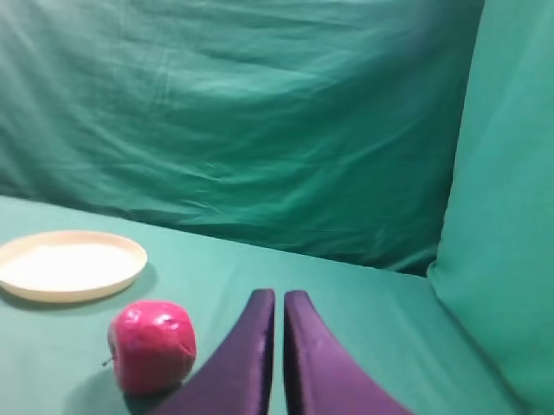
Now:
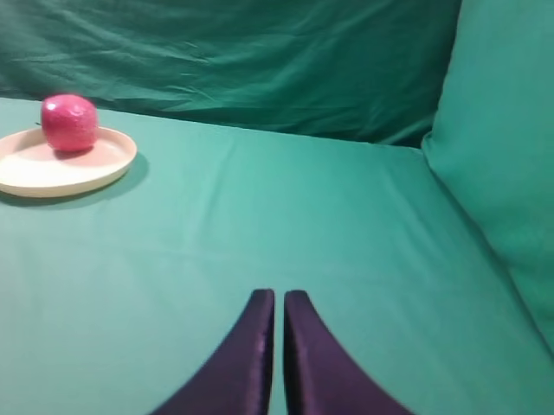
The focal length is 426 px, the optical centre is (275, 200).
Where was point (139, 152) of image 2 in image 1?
[149, 262]
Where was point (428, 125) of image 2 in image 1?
[433, 255]
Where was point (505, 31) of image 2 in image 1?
[504, 174]
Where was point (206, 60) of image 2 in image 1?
[222, 179]
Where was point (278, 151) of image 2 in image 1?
[286, 269]
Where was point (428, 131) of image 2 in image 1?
[432, 261]
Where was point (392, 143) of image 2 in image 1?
[397, 270]
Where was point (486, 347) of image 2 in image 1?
out of view
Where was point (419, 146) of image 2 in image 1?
[425, 275]
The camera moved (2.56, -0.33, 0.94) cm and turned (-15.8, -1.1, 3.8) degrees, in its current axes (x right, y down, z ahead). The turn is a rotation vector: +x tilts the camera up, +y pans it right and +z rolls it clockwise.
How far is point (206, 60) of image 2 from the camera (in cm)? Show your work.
Match in image 1: (222, 179)
Lens distortion: small
Corrected for the turn = (222, 179) rotated by (15.8, 1.1, -3.8) degrees = (222, 60)
Disparity in x = 222 - 206 = 16 px
Pixels from centre = 222 - 275 = -53 px
Depth = (focal length * move right - pixels from centre * move ahead) / disparity = (426 * 2.56 - (-53) * 0.94) / 16 = (1090.56 - (-49.82)) / 16 = 1140.38 / 16 = 71.3 cm
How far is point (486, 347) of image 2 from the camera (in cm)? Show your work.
Match in image 1: out of view, so can't triangulate
Estimated depth ≈ 36.1 cm
